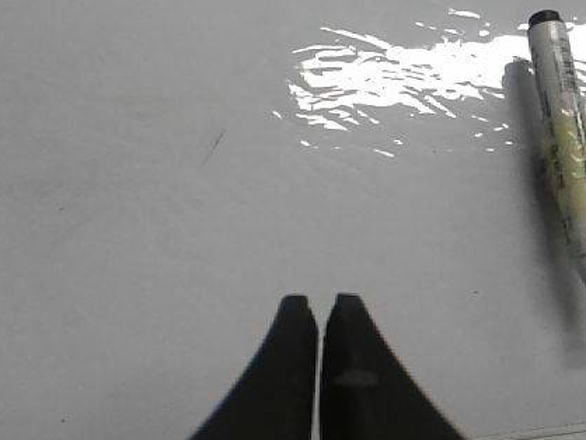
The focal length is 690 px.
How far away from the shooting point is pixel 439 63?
0.302m

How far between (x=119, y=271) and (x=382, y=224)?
0.105m

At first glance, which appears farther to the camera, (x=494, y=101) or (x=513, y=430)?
(x=494, y=101)

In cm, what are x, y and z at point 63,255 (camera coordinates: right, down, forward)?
(-9.0, 1.3, 27.9)

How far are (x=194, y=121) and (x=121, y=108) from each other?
0.032 meters

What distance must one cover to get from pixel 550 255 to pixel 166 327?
0.153 meters

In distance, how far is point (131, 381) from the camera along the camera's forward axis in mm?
265

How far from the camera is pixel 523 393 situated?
0.260 meters

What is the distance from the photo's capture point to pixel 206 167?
0.950 feet

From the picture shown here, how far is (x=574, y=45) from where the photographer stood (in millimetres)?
302

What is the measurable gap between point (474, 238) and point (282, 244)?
77mm

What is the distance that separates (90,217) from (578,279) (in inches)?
7.68

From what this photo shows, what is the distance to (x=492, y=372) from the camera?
0.860 ft

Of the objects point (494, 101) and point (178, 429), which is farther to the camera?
point (494, 101)

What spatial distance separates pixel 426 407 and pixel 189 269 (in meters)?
0.202

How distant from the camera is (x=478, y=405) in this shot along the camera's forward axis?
25.9 centimetres

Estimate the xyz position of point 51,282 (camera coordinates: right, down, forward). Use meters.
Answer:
(-0.093, 0.023, 0.276)

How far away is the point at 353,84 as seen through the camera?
0.300 m

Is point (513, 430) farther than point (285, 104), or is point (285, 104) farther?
point (285, 104)

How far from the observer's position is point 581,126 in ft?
0.889

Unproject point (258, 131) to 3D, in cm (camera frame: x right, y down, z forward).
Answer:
(-1.5, -3.8, 29.4)
